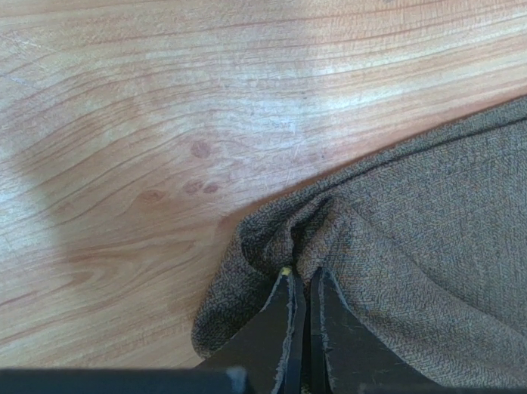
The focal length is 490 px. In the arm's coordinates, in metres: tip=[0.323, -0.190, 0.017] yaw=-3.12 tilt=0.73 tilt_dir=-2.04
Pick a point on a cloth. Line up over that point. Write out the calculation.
Cloth: pixel (490, 235)
Spot straight below the gripper: (295, 271)
Error right in the picture: about 0.081 m
Error up in the picture: about 0.003 m
Picture right, in the arm's axes = (cos(yaw), sin(yaw)) = (cos(-3.12), sin(-3.12)) = (-1.000, -0.022)
Picture up, in the arm's axes = (-sin(yaw), cos(yaw)) = (0.022, -1.000)
Move = error right * picture right + error up * picture up = 0.081 * (-1.000, -0.022) + 0.003 * (0.022, -1.000) = (-0.081, -0.005) m
Target = tip + move = (0.323, -0.190) + (-0.081, -0.005) = (0.242, -0.195) m
Distance to move = sqrt((-0.081)^2 + (-0.005)^2) = 0.081 m
Lined up before the move (within 0.02 m)? 0.081 >= 0.02, so no
